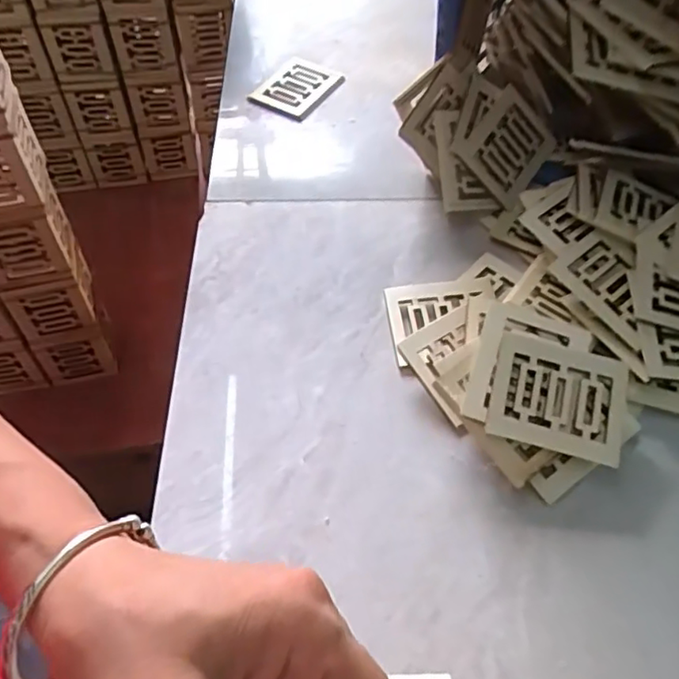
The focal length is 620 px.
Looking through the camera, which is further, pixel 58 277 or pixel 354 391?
pixel 58 277

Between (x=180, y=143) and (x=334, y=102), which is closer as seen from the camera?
(x=334, y=102)

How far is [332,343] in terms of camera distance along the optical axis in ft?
1.47

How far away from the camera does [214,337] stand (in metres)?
0.46

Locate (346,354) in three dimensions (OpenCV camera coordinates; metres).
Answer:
(0.005, 0.011, 0.443)

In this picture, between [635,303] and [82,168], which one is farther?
[82,168]

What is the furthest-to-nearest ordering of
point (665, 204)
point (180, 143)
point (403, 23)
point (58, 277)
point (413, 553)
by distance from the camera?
1. point (180, 143)
2. point (403, 23)
3. point (58, 277)
4. point (665, 204)
5. point (413, 553)

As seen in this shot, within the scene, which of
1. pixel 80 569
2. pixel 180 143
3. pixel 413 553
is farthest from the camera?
pixel 180 143

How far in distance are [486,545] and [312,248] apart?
25.9 cm

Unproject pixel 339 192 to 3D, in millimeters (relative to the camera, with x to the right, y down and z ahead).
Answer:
(0, -127, 538)

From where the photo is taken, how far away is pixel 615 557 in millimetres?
361

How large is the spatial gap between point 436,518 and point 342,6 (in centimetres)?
56.5

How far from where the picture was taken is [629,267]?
1.422 feet

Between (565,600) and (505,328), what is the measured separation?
16.1 cm

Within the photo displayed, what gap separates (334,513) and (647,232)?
0.29 metres

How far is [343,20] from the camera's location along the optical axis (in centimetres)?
67.1

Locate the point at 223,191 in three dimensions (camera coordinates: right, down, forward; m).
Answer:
(-0.099, -0.126, 0.532)

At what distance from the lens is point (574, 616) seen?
0.34m

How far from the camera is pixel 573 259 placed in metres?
0.44

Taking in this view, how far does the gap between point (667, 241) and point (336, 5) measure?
454 millimetres

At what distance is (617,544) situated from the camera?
0.37 meters

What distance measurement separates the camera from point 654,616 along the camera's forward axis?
0.34 meters

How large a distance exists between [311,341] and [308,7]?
43.3 centimetres
